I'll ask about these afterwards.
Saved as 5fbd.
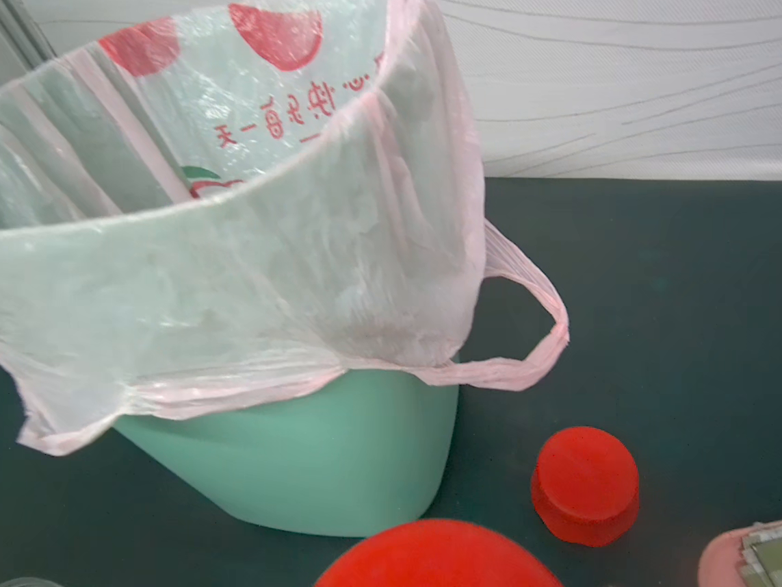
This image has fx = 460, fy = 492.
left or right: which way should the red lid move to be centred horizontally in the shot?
Left
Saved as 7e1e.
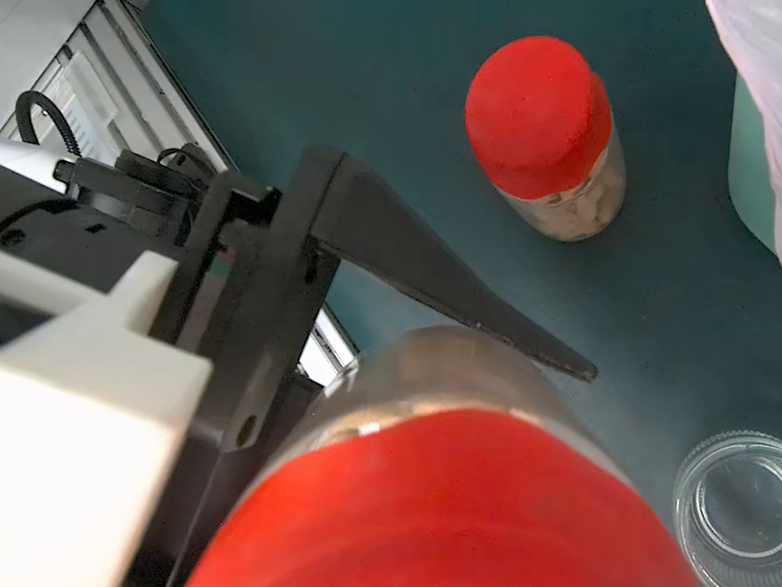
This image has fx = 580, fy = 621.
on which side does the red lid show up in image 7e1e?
Right
